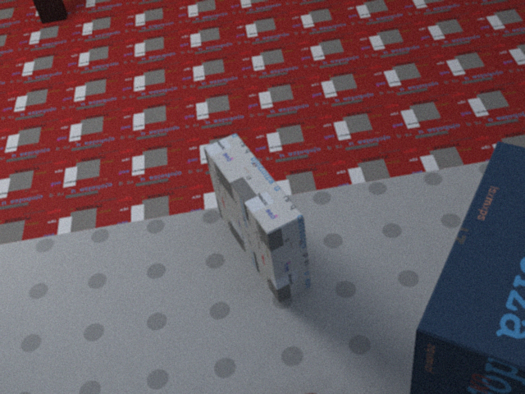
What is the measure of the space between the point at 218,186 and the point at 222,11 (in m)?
2.070

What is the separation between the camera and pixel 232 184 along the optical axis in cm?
41.2

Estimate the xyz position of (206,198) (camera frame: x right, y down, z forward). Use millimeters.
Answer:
(-151, 3, 1764)

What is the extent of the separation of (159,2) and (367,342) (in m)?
2.302

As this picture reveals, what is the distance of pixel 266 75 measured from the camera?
2.105m

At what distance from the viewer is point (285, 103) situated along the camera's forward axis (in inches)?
78.74

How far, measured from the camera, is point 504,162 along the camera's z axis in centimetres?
26.6

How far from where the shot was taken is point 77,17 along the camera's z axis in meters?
2.496

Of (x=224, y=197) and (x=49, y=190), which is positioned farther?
(x=49, y=190)

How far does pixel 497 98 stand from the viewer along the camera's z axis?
1.901 metres

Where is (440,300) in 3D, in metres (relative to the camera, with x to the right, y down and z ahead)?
(0.061, 0.035, 0.225)

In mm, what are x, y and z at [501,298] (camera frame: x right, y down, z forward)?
(81, 34, 223)

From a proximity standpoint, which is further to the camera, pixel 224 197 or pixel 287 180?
pixel 287 180

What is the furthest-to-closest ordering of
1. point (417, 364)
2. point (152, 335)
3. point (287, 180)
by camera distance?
point (287, 180)
point (152, 335)
point (417, 364)

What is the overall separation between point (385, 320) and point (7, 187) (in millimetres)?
1682

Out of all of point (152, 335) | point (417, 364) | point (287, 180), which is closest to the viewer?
point (417, 364)

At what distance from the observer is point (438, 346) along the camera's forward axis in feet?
0.721

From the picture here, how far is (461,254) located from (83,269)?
1.022 ft

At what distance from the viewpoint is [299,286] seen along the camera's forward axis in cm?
43.3

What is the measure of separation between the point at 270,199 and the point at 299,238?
29 mm

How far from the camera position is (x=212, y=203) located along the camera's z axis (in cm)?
174.6

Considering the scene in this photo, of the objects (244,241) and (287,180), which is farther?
(287,180)
